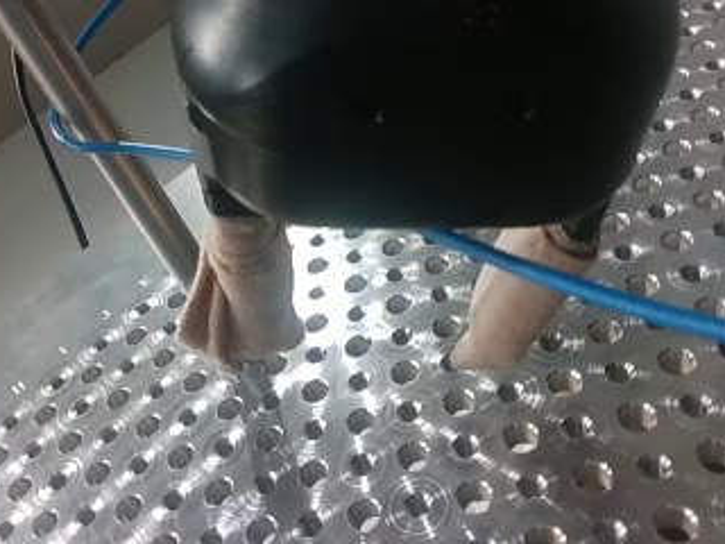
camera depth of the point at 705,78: 25.5 cm
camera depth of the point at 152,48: 235.6 cm
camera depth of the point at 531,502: 16.2 cm
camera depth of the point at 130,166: 18.0 cm
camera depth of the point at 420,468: 17.7 cm
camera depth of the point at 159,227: 19.2 cm
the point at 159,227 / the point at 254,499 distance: 7.9 cm
